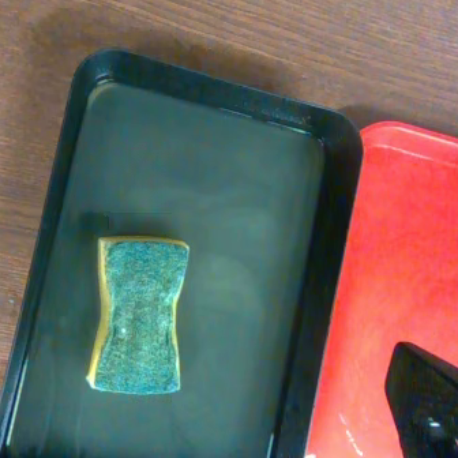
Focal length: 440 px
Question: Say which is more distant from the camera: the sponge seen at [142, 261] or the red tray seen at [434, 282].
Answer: My answer is the red tray.

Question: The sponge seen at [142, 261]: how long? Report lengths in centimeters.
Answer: It comes to about 9.4 cm.

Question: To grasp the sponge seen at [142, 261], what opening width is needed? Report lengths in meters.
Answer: About 0.045 m, judging by the image.

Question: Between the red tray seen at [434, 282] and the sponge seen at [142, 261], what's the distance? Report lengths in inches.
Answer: Roughly 9.1 in.

